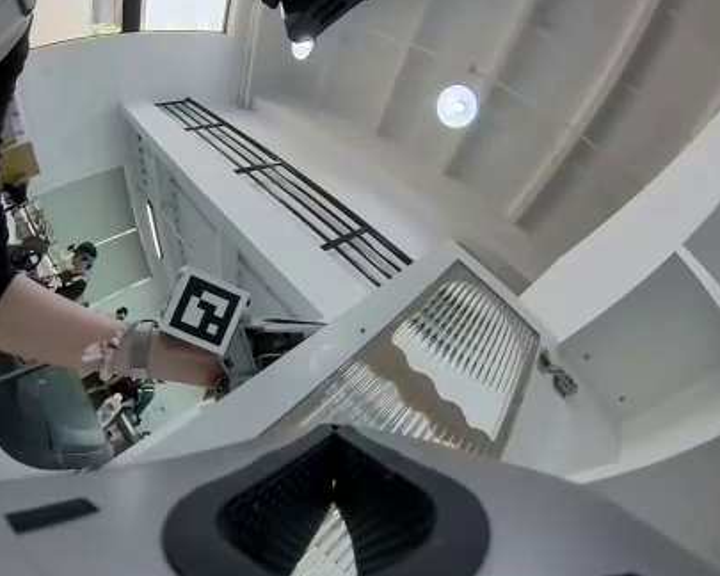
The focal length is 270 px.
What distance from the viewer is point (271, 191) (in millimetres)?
2834

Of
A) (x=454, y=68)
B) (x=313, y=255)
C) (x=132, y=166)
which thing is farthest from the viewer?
(x=132, y=166)

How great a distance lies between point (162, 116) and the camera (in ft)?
9.906

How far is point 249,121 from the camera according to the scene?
409.3 cm

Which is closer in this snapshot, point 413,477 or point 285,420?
point 413,477

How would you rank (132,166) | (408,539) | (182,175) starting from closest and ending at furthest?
(408,539) → (182,175) → (132,166)

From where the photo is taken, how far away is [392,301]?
0.386 metres

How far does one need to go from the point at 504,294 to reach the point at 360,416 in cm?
38.6

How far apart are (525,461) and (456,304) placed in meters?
0.249

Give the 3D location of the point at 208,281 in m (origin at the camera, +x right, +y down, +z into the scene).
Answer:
(-0.140, -0.007, 0.226)

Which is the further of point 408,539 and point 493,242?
point 493,242

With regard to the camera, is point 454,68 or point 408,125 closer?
point 454,68

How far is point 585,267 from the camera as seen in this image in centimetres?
118.5

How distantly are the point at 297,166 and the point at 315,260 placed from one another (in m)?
2.142

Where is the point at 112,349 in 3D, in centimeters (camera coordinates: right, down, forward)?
(-24.0, 5.9, 19.7)

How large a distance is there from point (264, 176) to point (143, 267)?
466.8cm

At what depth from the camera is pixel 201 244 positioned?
9.877 feet

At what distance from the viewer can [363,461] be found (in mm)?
81

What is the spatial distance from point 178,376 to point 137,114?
501.4cm

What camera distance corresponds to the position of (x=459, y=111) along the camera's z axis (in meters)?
2.943

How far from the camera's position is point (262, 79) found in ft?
14.320

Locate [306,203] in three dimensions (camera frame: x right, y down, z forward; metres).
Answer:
(-0.587, -0.948, 2.880)

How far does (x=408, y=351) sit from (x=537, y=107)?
439.2 centimetres
